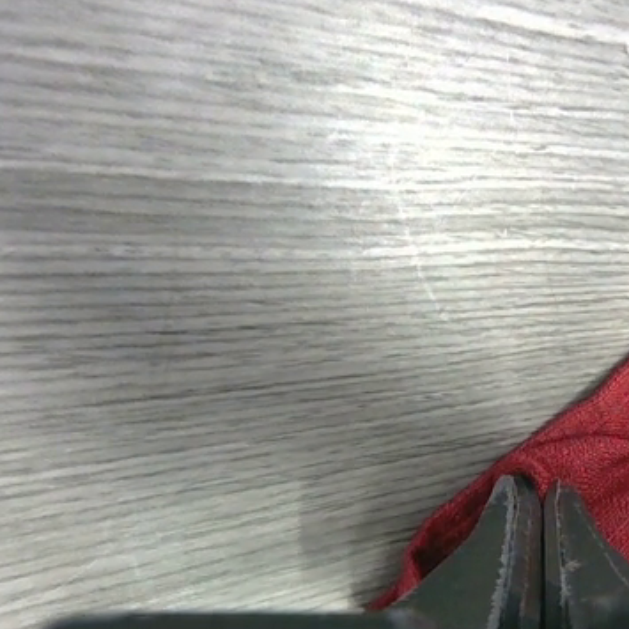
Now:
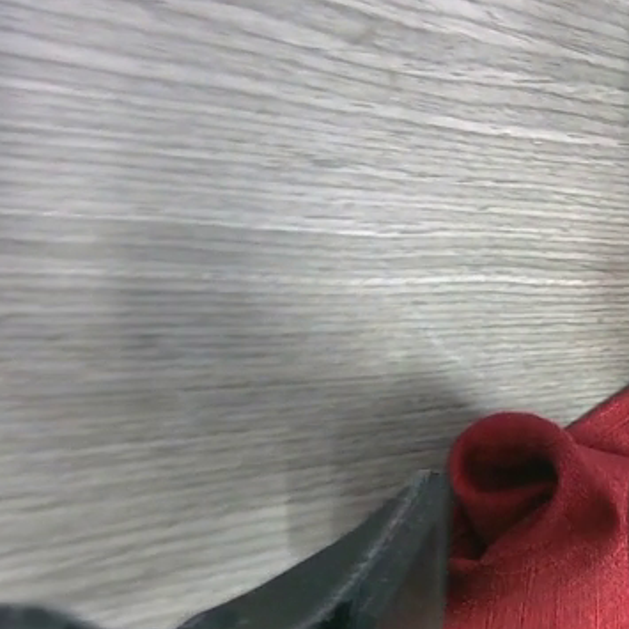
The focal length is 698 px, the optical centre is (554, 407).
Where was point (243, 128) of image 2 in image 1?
[174, 16]
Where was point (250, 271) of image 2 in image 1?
[189, 242]
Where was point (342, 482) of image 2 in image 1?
[315, 497]
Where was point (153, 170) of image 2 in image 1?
[15, 85]
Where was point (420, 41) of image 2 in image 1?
out of view
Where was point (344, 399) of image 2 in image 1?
[323, 403]
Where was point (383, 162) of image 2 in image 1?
[401, 76]
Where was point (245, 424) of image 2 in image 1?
[184, 441]
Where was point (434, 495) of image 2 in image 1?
on the gripper
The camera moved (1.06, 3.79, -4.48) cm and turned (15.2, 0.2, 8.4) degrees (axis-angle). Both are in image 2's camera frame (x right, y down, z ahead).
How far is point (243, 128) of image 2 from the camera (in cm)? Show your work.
Same point in image 1: (174, 16)
Lens distortion: too large to triangulate
Estimated depth ≈ 13.4 cm
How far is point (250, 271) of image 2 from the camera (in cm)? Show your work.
Same point in image 1: (189, 242)
Lens distortion: small
With the camera's turn undone = (189, 242) rotated by (-15.2, -0.2, -8.4) degrees = (186, 483)
Disparity in y = 483 - 271 = 212 px
Pixels from centre = 483 - 407 = 76 px
Depth = (focal length * move down - pixels from centre * move ahead) / disparity = (698 * 3.79 - 76 * (-4.48)) / 212 = (2645.42 - (-340.48)) / 212 = 2985.9 / 212 = 14.1 cm
